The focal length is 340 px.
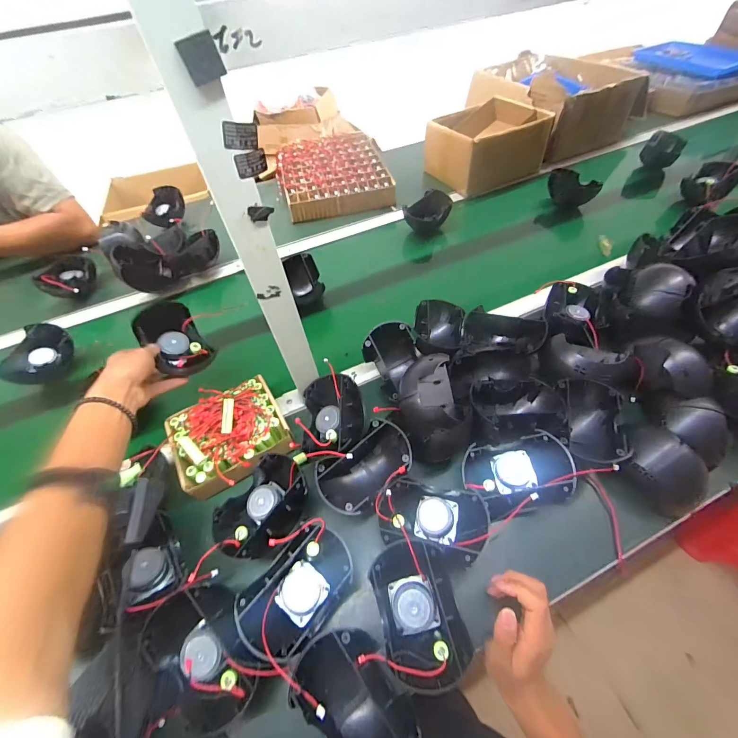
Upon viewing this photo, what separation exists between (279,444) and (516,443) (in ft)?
1.14

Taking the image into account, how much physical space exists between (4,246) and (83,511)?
3.272 ft

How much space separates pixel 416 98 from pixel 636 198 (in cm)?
147.4

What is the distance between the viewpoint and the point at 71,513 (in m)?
0.29

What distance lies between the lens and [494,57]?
5.785 feet

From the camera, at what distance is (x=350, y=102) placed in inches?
76.95

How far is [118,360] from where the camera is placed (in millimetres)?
443

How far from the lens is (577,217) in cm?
90.6

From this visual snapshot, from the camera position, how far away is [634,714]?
2.823 ft

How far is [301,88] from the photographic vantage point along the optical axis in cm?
176.4

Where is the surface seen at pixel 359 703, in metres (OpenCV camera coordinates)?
(-0.010, 0.360, 0.367)

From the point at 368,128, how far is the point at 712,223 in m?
1.92

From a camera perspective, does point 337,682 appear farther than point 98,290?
No

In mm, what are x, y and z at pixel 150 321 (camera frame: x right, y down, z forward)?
(-507, -110, 792)

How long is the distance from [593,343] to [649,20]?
1.90 meters

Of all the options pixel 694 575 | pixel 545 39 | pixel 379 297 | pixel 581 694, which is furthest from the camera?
pixel 545 39

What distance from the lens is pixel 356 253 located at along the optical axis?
0.92 metres

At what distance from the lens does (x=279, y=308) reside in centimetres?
42.4

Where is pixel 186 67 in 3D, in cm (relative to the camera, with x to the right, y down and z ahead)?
(-12.7, -20.9, 23.7)

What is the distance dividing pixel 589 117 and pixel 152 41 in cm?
128.4

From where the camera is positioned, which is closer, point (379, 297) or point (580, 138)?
point (379, 297)

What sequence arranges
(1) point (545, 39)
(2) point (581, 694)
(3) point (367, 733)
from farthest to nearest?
(1) point (545, 39) → (2) point (581, 694) → (3) point (367, 733)

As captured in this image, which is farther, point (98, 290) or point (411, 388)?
point (98, 290)
